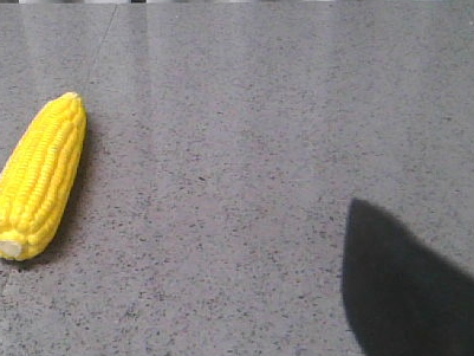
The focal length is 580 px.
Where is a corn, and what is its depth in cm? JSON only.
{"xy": [21, 213], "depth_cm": 37.3}
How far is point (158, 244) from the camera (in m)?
0.400
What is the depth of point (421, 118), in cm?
51.2
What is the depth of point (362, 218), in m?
0.113
